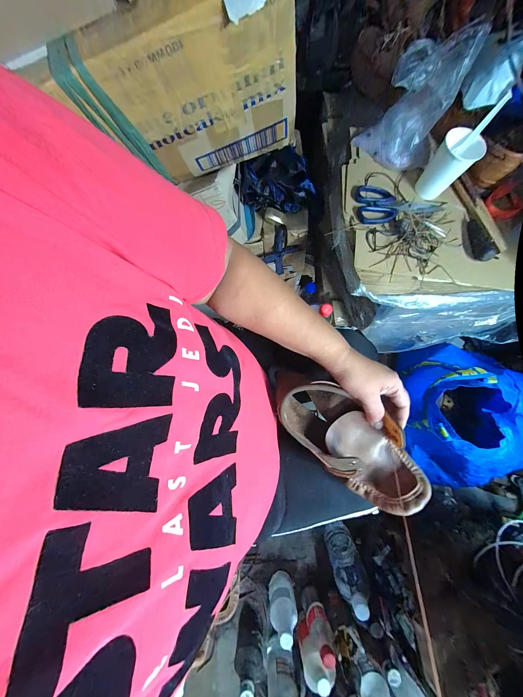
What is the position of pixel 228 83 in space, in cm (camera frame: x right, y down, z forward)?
(-4.2, -33.5, 28.8)

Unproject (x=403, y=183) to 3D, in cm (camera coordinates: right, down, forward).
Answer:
(29.4, -34.1, 47.2)

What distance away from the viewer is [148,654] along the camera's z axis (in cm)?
12.1

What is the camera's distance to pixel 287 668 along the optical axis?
0.55 m

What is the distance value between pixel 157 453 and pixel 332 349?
0.23m

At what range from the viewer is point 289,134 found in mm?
384

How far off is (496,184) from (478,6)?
0.39 meters

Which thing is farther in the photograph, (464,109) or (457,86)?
(464,109)

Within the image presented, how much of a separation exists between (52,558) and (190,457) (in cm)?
7.5

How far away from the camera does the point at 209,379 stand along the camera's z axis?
6.79 inches

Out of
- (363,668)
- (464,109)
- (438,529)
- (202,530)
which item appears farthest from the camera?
(363,668)

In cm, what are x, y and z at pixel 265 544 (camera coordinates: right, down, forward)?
(1.1, 60.0, 69.7)

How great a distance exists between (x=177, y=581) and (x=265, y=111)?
531mm

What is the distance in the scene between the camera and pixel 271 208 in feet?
1.76

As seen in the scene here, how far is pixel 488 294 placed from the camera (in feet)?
1.45

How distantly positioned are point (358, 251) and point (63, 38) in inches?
18.24

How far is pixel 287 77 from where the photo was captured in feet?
0.99

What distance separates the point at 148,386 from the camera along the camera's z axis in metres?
0.14

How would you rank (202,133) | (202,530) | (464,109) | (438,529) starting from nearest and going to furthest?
1. (202,530)
2. (202,133)
3. (464,109)
4. (438,529)

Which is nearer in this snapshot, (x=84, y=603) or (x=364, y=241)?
(x=84, y=603)

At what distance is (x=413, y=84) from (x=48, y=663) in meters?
0.74

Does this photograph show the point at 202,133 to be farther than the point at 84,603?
Yes

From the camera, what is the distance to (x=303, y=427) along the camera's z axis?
0.35 m
